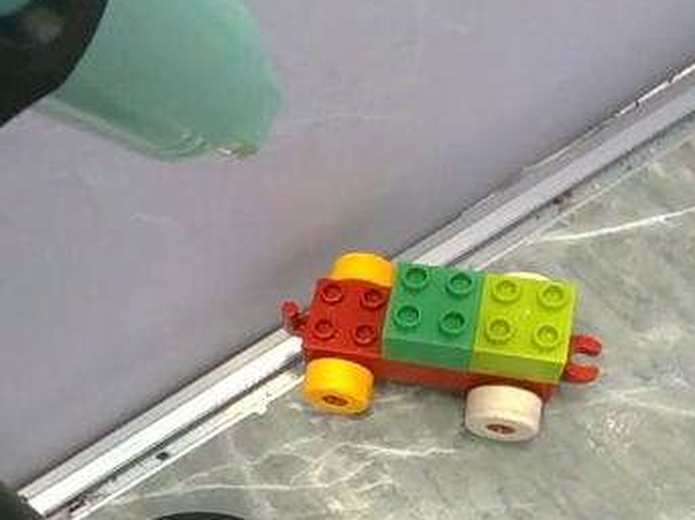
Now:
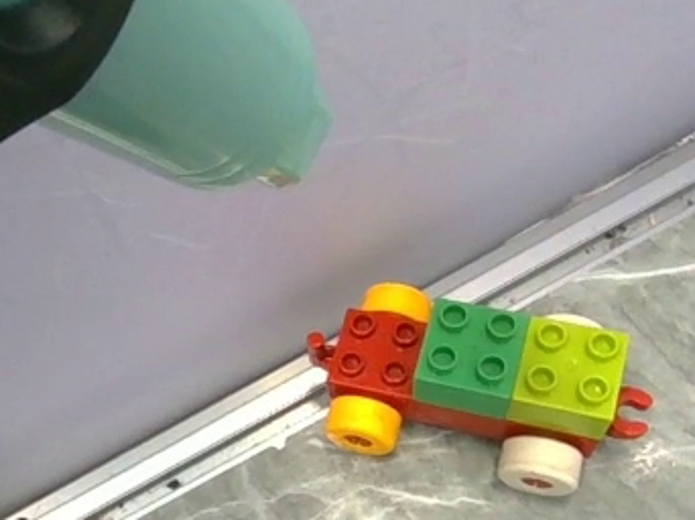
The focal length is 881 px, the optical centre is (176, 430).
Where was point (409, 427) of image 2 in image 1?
[381, 386]
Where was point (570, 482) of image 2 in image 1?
[531, 426]
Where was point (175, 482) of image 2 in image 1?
[164, 453]
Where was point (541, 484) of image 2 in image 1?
[505, 429]
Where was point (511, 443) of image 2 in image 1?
[475, 393]
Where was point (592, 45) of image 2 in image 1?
[527, 23]
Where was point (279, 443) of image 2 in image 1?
[261, 409]
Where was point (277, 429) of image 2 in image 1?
[258, 397]
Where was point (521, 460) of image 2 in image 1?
[485, 407]
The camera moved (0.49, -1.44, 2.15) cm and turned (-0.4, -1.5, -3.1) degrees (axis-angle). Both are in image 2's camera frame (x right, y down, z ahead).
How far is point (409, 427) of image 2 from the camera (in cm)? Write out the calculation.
In image 1: (381, 386)
Lens distortion: small
Without the rotation = (381, 386) rotated by (0.4, 1.5, 3.1) degrees = (408, 391)
Shift in y = 391 − 427 = -36 px
Pixels from centre = 391 − 430 = -39 px
Depth = (focal length × move down − pixels from centre × move ahead) ÷ shift = (881 × (-1.44) − (-39) × 2.15) ÷ (-36) = (-1268.64 − (-83.85)) ÷ (-36) = -1184.79 ÷ (-36) = 32.9 cm
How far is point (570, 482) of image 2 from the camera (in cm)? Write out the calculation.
In image 1: (531, 426)
Lens distortion: small
Without the rotation = (531, 426) rotated by (0.4, 1.5, 3.1) degrees = (558, 440)
Shift in y = 440 − 482 = -42 px
Pixels from centre = 440 − 430 = 10 px
Depth = (focal length × move down − pixels from centre × move ahead) ÷ shift = (881 × (-1.44) − 10 × 2.15) ÷ (-42) = (-1268.64 − 21.5) ÷ (-42) = -1290.14 ÷ (-42) = 30.7 cm
